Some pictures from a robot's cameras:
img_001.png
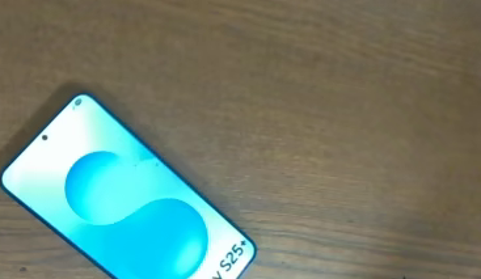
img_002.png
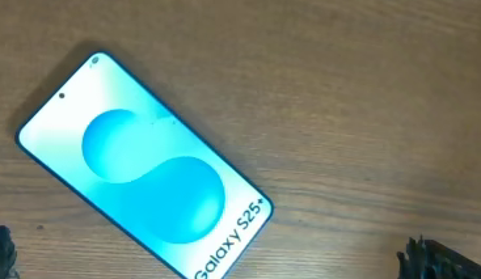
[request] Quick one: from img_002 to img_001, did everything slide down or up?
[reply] down
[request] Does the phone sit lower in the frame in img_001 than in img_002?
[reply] yes
